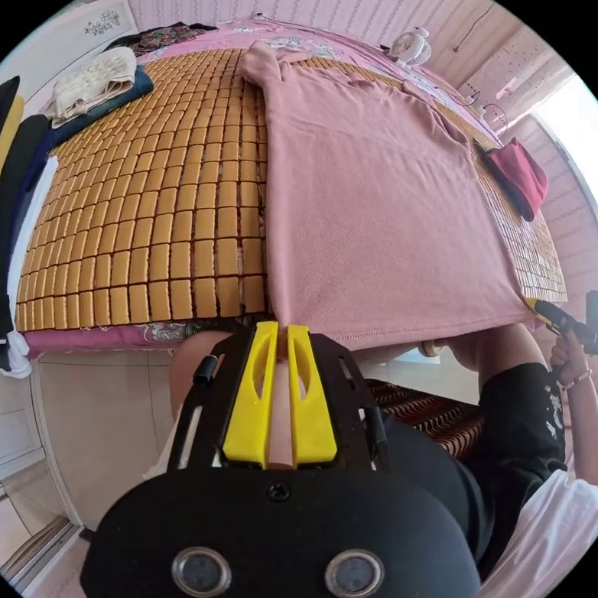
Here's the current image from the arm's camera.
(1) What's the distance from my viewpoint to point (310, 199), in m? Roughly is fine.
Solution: 0.24m
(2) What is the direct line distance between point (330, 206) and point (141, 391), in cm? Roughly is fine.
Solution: 77cm
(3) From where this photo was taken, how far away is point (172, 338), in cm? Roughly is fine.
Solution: 21cm
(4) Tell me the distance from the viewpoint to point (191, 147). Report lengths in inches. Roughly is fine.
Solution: 9in
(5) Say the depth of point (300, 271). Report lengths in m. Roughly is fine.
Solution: 0.21m
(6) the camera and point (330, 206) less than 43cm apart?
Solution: yes
